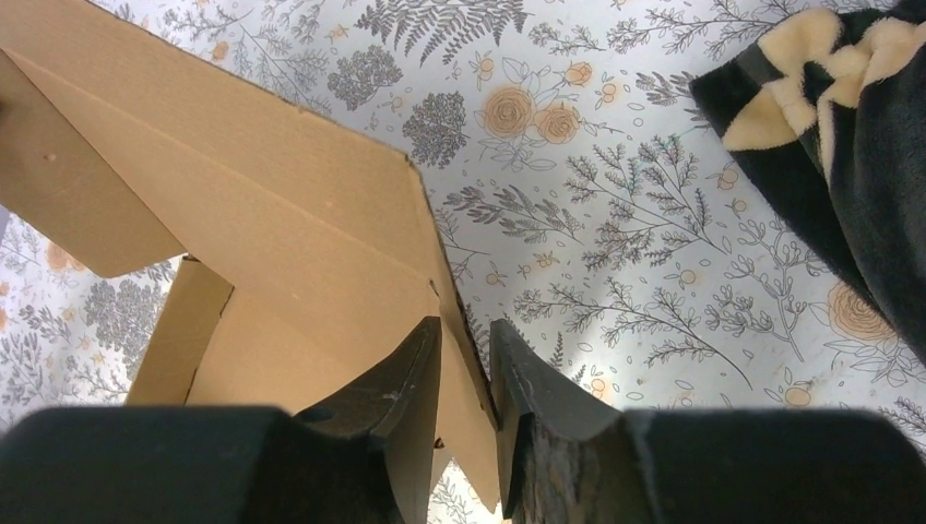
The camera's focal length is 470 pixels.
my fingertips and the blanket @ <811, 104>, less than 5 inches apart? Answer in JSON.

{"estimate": false}

